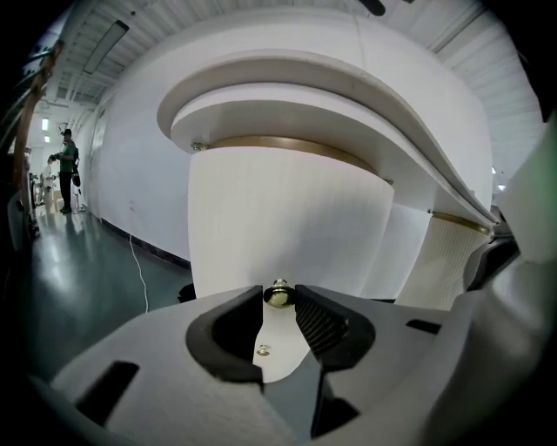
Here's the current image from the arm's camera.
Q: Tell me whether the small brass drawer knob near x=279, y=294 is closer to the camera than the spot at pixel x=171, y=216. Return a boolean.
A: true
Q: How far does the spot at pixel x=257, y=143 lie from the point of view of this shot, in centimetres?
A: 13.2 cm
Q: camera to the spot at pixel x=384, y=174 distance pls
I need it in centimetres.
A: 17.1 cm
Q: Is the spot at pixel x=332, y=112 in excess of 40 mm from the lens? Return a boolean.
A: true
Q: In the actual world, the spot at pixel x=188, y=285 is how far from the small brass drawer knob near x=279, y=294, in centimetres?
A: 92.8 cm
